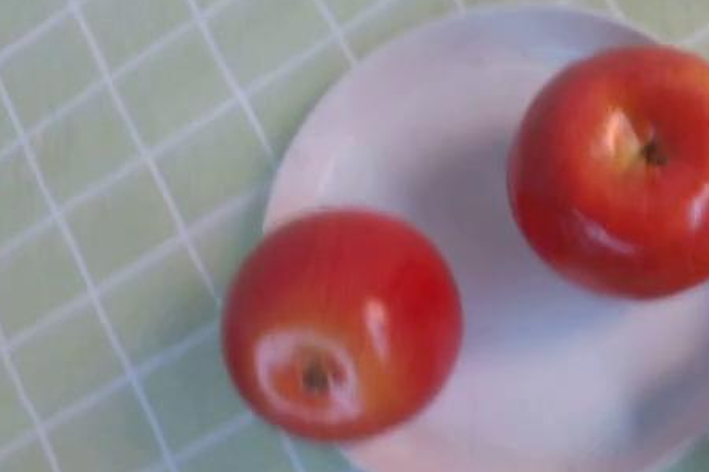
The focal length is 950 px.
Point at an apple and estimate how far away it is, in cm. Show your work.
Pixel: (342, 319)
Edges: (222, 325), (461, 325)
Apparent span = 461 - 222 = 239 px
True span ≈ 7.5 cm
Distance from the camera = focal length × true span / apparent span = 950 × 7.5 / 239 = 29.8 cm
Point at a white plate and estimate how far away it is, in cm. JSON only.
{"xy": [578, 392], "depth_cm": 34.3}
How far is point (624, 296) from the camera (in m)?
0.295
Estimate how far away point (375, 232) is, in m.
0.301
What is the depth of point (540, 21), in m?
0.353
